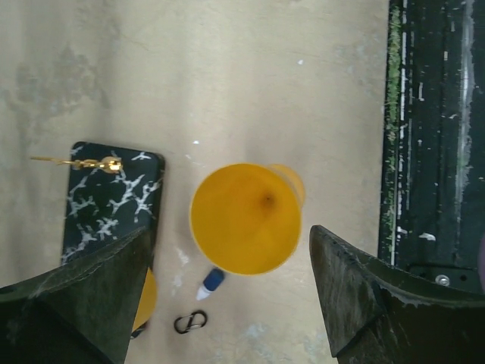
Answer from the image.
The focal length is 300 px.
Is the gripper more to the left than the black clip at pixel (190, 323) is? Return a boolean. False
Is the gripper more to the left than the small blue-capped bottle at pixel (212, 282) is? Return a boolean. False
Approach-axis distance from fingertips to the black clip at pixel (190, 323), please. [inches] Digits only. 2.0
